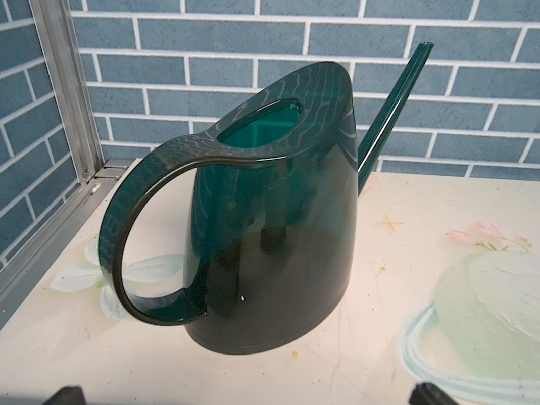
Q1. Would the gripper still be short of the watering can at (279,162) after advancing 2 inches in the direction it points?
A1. yep

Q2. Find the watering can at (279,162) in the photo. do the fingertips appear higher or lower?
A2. lower

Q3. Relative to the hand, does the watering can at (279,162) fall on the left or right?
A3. right

